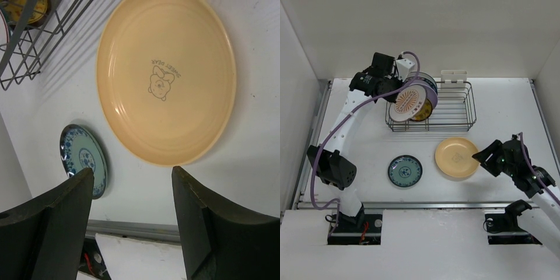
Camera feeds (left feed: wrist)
The camera is separated from pixel [102, 202] by 46.0 centimetres.
The camera is separated from the yellow-tan plate at [165, 81] by 27.7 centimetres.
The camera is separated from the small teal patterned plate at [84, 160] by 45.8 centimetres.
The camera is separated from pixel [257, 171] by 23.5 centimetres.
The camera is separated from pixel [133, 216] by 40.0 centimetres.
The camera is separated from pixel [231, 114] by 23.8 centimetres.
Of the two, pixel [183, 41] and pixel [91, 123], the one nearest the camera is pixel [183, 41].
Relative to the camera, pixel [87, 247] sits at a depth of 55.4 centimetres.
